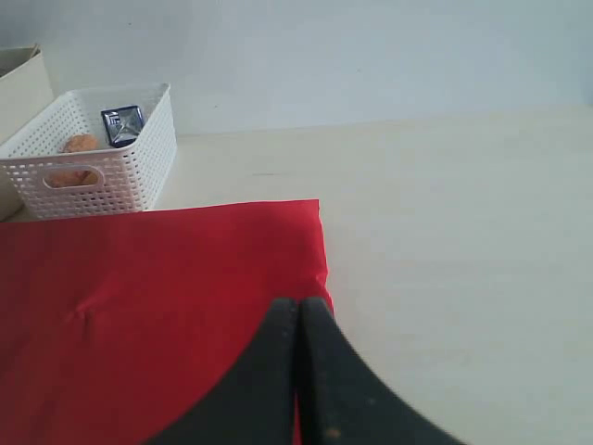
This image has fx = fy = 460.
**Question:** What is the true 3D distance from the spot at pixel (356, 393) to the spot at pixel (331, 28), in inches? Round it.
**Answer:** 24 inches

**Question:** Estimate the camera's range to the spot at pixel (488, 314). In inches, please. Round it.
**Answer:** 14 inches

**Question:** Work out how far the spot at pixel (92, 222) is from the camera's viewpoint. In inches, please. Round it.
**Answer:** 19 inches

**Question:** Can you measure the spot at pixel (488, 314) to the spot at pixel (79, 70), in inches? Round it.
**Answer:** 24 inches

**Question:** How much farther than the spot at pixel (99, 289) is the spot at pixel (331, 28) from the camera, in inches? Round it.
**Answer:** 9 inches

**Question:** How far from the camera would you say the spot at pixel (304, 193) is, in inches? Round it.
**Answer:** 21 inches

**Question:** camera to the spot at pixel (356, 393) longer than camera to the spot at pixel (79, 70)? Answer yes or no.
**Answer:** no

